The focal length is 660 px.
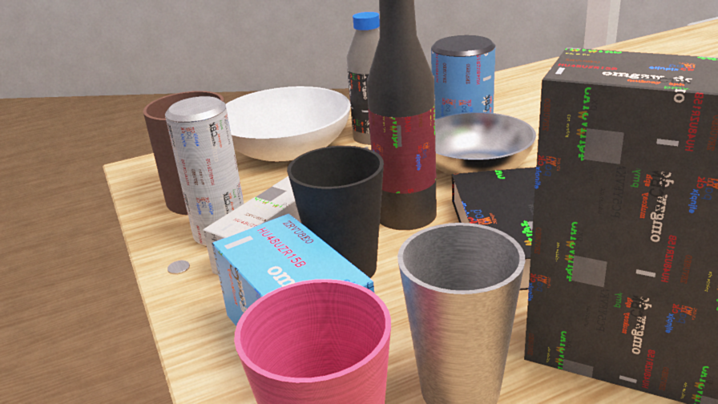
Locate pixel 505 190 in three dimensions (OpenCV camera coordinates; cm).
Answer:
(13.6, -1.1, 61.8)

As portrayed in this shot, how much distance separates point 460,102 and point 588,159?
15.80 inches

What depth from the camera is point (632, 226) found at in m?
0.382

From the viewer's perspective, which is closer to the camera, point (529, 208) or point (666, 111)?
point (666, 111)

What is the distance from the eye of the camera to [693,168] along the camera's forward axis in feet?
1.153

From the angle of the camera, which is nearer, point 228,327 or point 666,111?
point 666,111

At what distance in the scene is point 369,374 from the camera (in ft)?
1.089

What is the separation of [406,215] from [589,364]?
23.0 centimetres

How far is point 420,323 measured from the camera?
39.2cm

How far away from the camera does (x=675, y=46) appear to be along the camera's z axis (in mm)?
1049

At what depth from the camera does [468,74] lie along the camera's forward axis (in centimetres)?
75.0

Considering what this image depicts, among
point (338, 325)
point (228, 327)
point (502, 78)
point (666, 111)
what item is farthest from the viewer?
point (502, 78)

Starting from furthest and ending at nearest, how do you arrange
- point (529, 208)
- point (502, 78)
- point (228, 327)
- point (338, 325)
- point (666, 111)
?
point (502, 78)
point (529, 208)
point (228, 327)
point (338, 325)
point (666, 111)

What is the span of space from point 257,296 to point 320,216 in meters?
0.096

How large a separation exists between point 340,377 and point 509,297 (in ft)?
0.374

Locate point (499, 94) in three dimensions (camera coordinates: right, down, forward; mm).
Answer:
(195, -150, 922)

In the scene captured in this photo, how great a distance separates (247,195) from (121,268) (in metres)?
1.792

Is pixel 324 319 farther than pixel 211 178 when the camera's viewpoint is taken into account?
No

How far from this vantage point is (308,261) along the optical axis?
0.469m

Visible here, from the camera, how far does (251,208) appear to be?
1.946ft

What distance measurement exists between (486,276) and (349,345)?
101 millimetres

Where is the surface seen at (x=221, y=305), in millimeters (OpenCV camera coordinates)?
(-113, 86, 548)

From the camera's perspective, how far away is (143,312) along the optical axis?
83.11 inches
